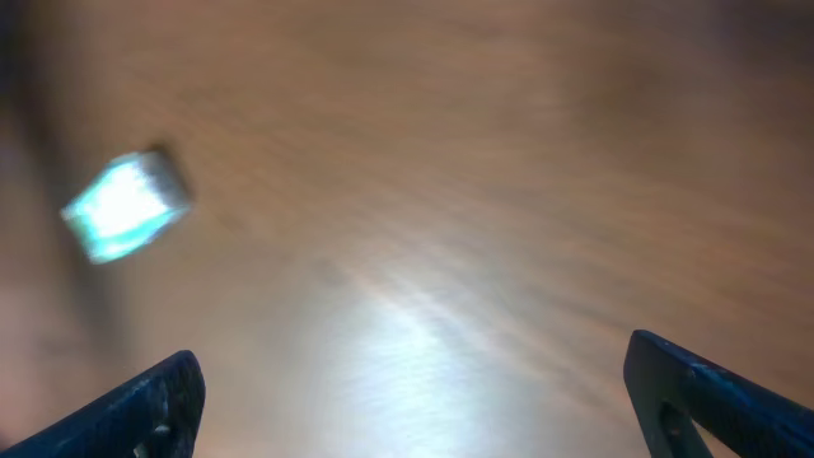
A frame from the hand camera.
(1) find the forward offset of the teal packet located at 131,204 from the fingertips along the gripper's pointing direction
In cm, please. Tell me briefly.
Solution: 21 centimeters or so.
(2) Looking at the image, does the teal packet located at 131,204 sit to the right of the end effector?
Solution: No.
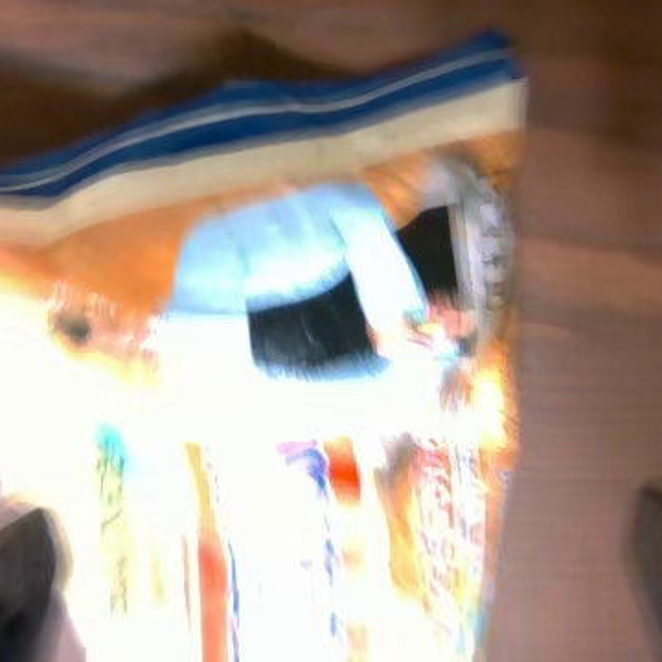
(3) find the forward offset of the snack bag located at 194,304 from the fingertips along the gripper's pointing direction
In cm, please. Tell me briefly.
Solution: 4 centimeters or so.
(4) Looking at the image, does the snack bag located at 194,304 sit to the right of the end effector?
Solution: No.
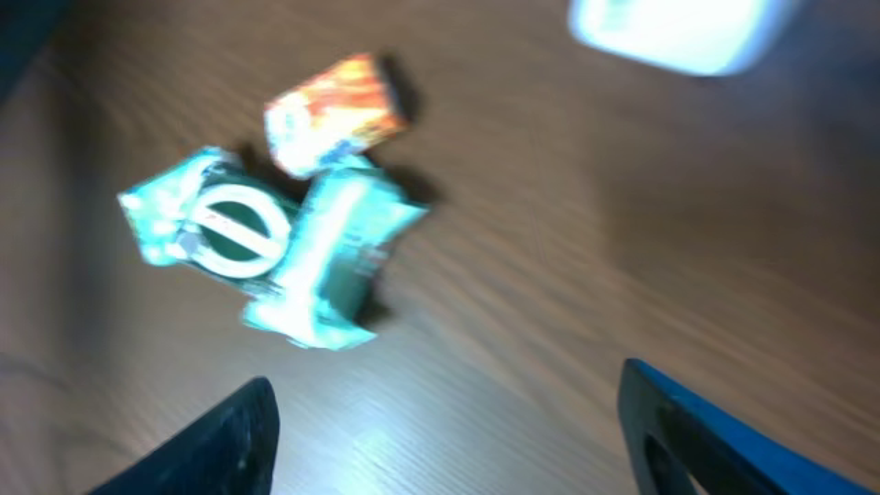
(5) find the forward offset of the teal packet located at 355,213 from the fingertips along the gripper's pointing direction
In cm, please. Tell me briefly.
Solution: 16 centimeters or so.
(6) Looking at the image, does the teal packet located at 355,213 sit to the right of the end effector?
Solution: No.
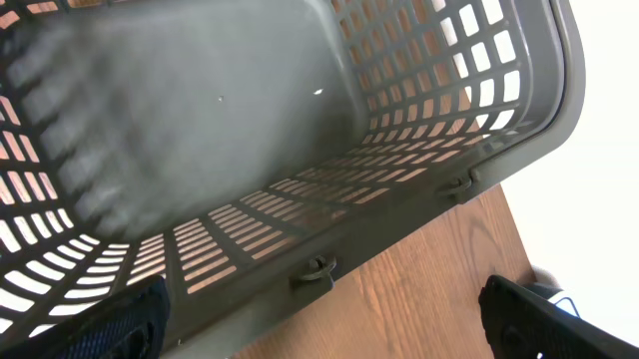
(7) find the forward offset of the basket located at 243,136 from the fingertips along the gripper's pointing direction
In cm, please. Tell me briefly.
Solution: 32 centimeters or so.
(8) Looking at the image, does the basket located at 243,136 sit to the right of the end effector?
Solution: No.
